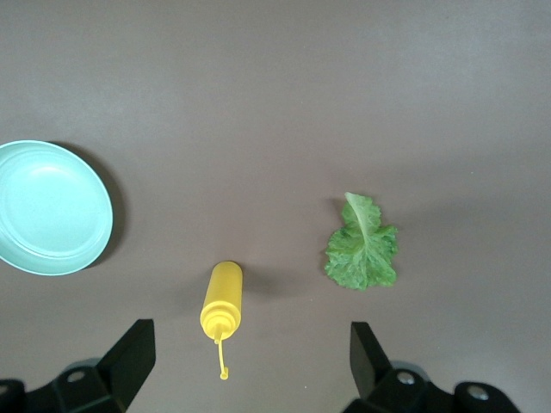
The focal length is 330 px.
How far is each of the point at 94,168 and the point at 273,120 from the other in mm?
269

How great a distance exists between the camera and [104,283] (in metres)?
0.526

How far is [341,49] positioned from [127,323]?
1.748 ft

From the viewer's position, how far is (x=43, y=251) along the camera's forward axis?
1.645 ft

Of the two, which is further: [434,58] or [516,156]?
[516,156]

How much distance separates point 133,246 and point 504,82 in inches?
23.38

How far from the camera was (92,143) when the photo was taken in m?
0.472

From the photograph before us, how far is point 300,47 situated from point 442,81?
0.672 feet

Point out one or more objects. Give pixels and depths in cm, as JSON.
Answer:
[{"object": "mint green plate", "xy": [43, 206], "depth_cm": 48.6}, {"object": "green lettuce leaf", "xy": [362, 254], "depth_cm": 50.1}, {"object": "yellow squeeze bottle", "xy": [222, 297], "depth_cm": 40.4}]

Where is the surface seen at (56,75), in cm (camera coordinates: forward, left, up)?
(44.9, 30.1, 18.1)

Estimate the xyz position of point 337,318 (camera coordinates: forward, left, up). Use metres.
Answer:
(0.552, -0.100, -0.184)

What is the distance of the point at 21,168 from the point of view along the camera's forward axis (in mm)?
470

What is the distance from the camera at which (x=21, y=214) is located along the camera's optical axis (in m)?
0.488

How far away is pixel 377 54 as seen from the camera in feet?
1.485

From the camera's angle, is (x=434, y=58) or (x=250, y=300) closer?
(x=434, y=58)

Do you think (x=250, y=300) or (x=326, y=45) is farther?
(x=250, y=300)

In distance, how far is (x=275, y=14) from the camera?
43.7cm

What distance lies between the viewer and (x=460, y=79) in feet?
1.520
